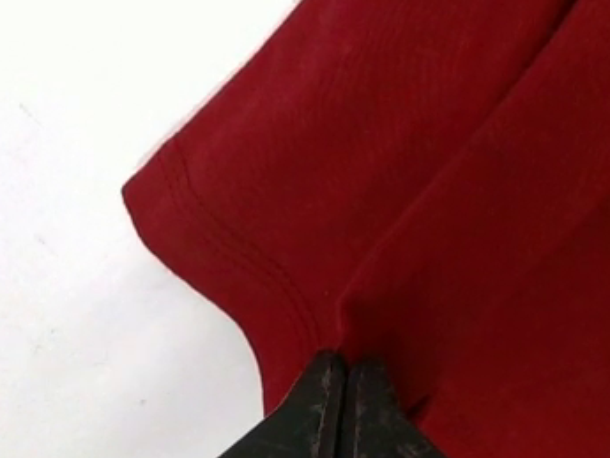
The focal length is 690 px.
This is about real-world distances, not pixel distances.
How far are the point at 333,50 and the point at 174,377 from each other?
123 millimetres

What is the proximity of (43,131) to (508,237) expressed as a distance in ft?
0.463

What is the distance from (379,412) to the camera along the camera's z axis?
0.103 meters

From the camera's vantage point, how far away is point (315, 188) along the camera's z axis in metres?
0.179

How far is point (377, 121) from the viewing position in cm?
16.8

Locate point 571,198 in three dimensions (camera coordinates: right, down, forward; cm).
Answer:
(6.4, -0.7, 16.0)

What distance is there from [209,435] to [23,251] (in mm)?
86

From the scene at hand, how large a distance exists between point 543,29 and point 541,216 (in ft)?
0.140

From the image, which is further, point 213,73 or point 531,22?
point 213,73

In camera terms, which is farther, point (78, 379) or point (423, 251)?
point (78, 379)

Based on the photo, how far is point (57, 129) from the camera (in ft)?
0.712

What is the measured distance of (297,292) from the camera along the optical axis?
0.194 m

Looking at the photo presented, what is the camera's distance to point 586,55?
147mm

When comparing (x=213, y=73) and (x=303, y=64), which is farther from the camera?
(x=213, y=73)

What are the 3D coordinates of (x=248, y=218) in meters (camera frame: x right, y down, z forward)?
(-0.015, -0.002, 0.187)

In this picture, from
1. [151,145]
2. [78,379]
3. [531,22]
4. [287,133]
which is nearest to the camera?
[531,22]

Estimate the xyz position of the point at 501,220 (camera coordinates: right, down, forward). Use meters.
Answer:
(0.047, -0.002, 0.164)

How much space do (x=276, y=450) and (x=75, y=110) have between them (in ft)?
0.496

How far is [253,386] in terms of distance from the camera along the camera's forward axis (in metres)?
0.221

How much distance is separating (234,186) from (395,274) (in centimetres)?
4.9

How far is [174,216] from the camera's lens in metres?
0.195

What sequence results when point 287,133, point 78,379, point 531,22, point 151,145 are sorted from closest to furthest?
point 531,22 < point 287,133 < point 151,145 < point 78,379

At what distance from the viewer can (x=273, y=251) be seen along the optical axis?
0.624 ft
